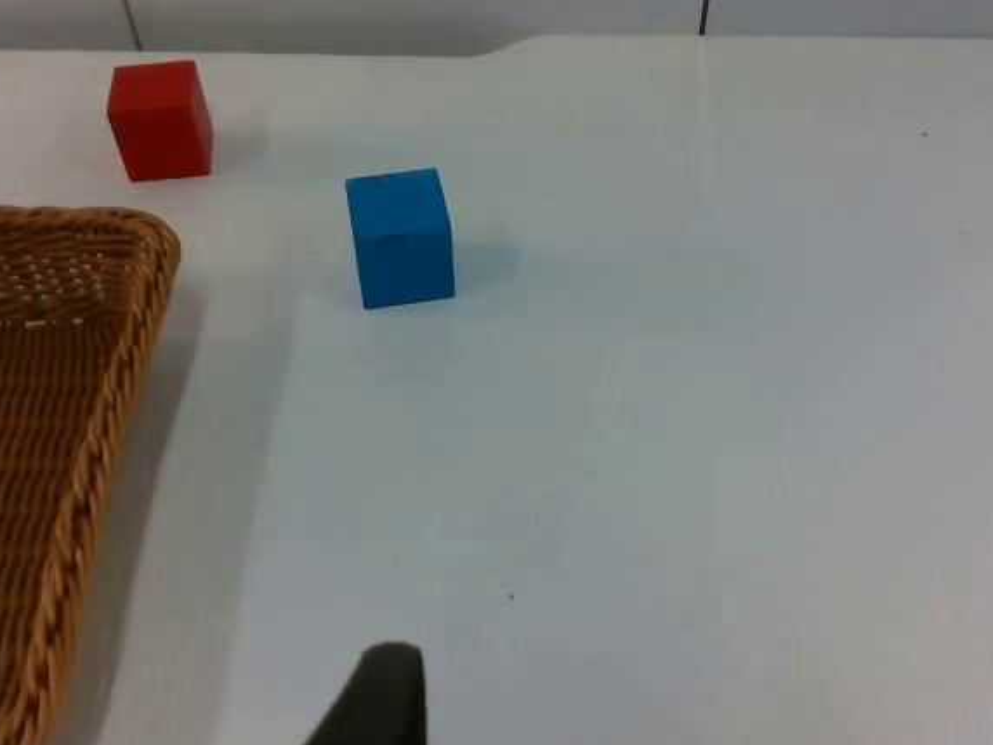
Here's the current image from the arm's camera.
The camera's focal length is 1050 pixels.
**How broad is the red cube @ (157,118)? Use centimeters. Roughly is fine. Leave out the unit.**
6

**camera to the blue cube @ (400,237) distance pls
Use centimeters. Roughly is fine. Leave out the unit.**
53

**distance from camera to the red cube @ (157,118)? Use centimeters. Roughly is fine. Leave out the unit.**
61

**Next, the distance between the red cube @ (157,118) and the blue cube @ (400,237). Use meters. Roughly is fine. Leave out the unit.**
0.19

